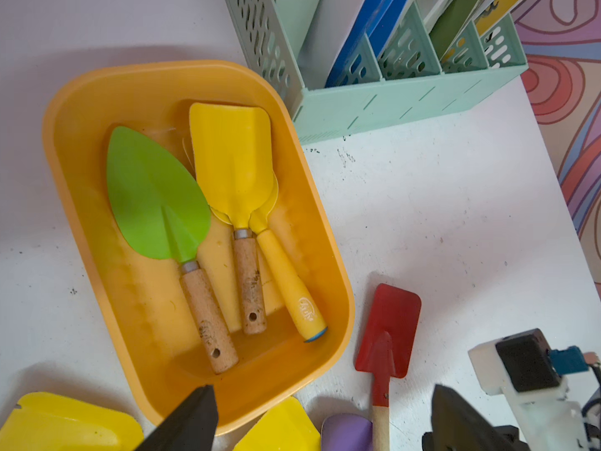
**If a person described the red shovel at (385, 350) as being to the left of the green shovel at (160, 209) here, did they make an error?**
Yes

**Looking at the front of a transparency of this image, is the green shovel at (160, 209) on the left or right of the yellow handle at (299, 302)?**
Left

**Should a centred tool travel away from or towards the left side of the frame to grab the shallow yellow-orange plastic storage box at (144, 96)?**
Towards

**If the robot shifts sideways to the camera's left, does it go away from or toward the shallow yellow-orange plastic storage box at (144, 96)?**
Toward

